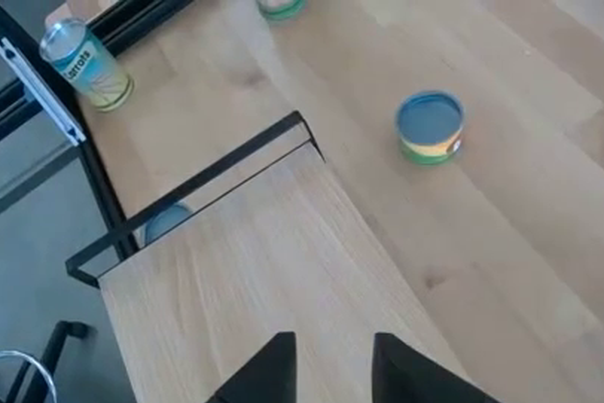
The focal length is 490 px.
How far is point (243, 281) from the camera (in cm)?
33.6
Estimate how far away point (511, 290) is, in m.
0.42
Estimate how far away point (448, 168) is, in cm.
47.8
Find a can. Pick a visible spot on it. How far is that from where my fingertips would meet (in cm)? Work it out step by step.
Where the fingertips would meet: at (340, 348), depth ~ 10.9 cm
Can: at (73, 49), depth ~ 57.8 cm
Forward = object depth - fingertip depth = 57.8 - 10.9 = 46.9 cm
Right of the fingertips ~ -27.5 cm
Down from the fingertips ~ -27.9 cm
Distance = sqrt(forward**2 + right**2 + down**2) = sqrt(46.9**2 + (-27.5)**2 + (-27.9)**2) = 61.1 cm
